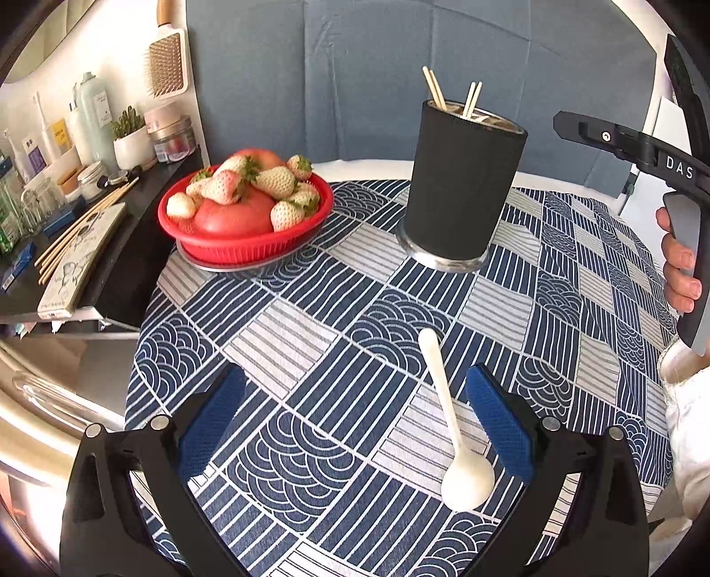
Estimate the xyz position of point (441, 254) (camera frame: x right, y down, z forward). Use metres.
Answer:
(0.093, -0.036, 0.279)

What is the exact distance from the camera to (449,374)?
20.5 cm

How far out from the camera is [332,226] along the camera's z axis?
32.7cm

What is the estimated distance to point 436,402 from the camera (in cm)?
18.9

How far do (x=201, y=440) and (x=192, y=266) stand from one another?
25.5 centimetres

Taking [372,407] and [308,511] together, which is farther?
[372,407]

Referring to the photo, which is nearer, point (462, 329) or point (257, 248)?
point (257, 248)

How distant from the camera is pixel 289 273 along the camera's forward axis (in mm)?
272

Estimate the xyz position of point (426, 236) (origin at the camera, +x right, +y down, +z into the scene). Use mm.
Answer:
(76, -54, 276)

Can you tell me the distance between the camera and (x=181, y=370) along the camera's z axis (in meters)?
0.193

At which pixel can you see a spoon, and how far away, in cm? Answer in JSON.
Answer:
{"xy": [467, 478], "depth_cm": 14.3}

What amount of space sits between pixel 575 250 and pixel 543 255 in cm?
10.2

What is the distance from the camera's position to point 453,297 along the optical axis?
0.260m

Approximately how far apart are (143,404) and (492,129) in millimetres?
368

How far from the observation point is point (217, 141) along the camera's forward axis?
0.377 meters

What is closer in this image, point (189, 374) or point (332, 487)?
point (332, 487)

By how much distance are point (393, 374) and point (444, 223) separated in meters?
0.151

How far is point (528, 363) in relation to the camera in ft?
0.686

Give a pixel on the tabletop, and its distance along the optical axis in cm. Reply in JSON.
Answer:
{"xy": [310, 283], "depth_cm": 26.4}
